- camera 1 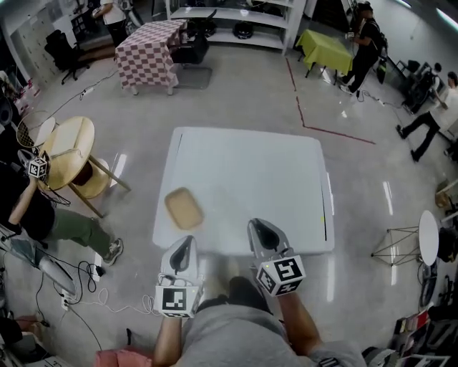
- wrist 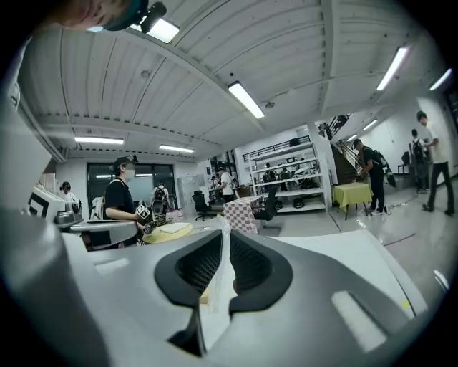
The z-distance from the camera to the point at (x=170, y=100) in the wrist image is 1.68 m.
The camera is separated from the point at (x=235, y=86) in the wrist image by 1.30 m.
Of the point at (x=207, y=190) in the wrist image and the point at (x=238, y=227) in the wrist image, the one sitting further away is the point at (x=207, y=190) in the wrist image.
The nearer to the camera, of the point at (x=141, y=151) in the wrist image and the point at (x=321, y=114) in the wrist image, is the point at (x=321, y=114) in the wrist image.
